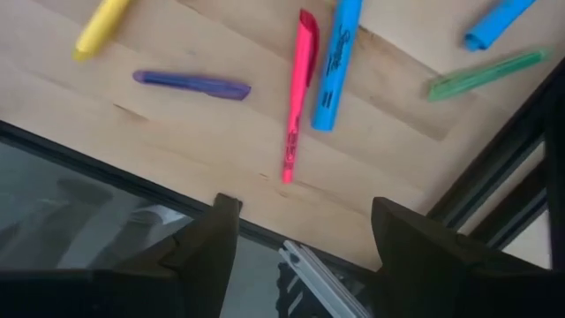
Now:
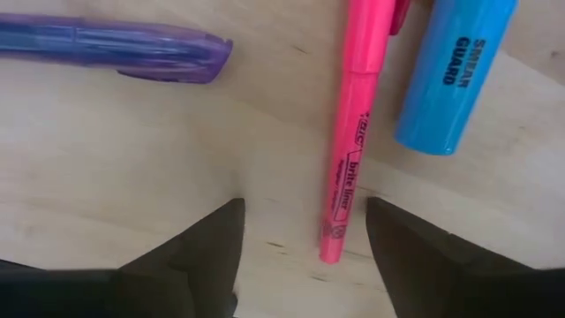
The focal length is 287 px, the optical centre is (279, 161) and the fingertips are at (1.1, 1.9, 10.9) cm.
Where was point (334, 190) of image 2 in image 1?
[286, 146]
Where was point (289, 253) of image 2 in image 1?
[269, 179]
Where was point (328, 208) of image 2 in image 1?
[285, 155]
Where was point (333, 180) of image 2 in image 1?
[287, 141]
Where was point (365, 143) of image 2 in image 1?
[299, 126]
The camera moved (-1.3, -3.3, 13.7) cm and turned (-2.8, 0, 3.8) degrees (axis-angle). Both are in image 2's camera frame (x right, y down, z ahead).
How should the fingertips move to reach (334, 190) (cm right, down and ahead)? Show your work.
Same point in image 1: (286, 146)
Lens distortion: small
Without the rotation = (286, 146) rotated by (2.8, 0, -3.8) degrees = (285, 131)
Shift in y = 131 - 190 = -59 px
Pixels from centre = 131 - 161 = -30 px
Depth = (focal length * move down - pixels from centre * move ahead) / shift = (287 * (-3.3) - (-30) * 13.7) / (-59) = (-947.1 - (-411)) / (-59) = -536.1 / (-59) = 9.1 cm
Right of the camera = (x - centre x) * depth / focal length = (334 - 279) * 9.1 / 287 = 1.7 cm
Down from the camera = (y - centre y) * depth / focal length = (190 - 161) * 9.1 / 287 = 0.9 cm
From the fingertips = (right, down, depth) - fingertips = (1.7, 0.9, 9.1) - (1.1, 1.9, 10.9) = (0.6, -1.0, -1.8) cm
Would the fingertips close on that exact spot? maybe
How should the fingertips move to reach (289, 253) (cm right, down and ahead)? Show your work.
Same point in image 1: (269, 179)
Lens distortion: small
Without the rotation = (269, 179) rotated by (2.8, 0, -3.8) degrees = (270, 166)
Shift in y = 166 - 253 = -87 px
Pixels from centre = 166 - 161 = 5 px
Depth = (focal length * move down - pixels from centre * move ahead) / shift = (287 * (-3.3) - 5 * 13.7) / (-87) = (-947.1 - 68.5) / (-87) = -1015.6 / (-87) = 11.7 cm
Right of the camera = (x - centre x) * depth / focal length = (289 - 279) * 11.7 / 287 = 0.4 cm
Down from the camera = (y - centre y) * depth / focal length = (253 - 161) * 11.7 / 287 = 3.8 cm
From the fingertips = (right, down, depth) - fingertips = (0.4, 3.8, 11.7) - (1.1, 1.9, 10.9) = (-0.7, 1.9, 0.8) cm
Would the fingertips close on that exact spot? no
